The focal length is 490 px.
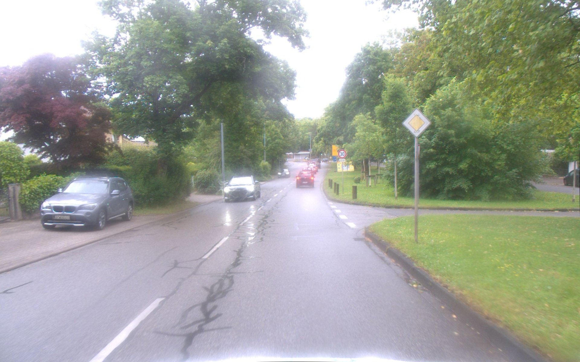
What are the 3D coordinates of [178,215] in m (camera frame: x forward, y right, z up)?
(20.46, -4.85, -1.49)

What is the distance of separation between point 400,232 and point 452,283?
4991 millimetres

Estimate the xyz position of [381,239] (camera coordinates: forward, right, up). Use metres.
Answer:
(10.73, 1.92, -1.29)

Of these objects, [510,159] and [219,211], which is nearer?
[219,211]

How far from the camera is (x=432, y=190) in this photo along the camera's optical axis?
99.7 ft

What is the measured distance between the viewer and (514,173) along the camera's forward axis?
2811cm

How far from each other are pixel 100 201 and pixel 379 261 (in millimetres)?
9971

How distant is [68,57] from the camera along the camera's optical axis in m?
20.8

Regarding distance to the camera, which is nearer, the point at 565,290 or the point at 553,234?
the point at 565,290

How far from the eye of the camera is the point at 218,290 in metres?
6.42

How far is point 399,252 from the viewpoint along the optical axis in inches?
356

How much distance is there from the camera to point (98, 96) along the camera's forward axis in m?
22.2

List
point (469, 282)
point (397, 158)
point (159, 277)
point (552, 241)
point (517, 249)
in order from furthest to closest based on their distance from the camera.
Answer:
point (397, 158) → point (552, 241) → point (517, 249) → point (159, 277) → point (469, 282)

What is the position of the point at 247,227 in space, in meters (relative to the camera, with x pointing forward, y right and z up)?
(14.10, -1.36, -1.36)

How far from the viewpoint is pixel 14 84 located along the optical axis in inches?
788

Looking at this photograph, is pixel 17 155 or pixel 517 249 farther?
pixel 17 155

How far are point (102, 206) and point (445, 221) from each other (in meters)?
10.3

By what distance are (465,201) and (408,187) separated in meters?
5.86

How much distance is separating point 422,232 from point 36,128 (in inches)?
701

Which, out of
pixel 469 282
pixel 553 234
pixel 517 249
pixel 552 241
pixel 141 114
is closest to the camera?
pixel 469 282

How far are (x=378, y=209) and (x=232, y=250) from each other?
12614mm

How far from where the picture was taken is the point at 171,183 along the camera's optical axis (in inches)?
904

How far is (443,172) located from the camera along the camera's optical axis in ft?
96.2
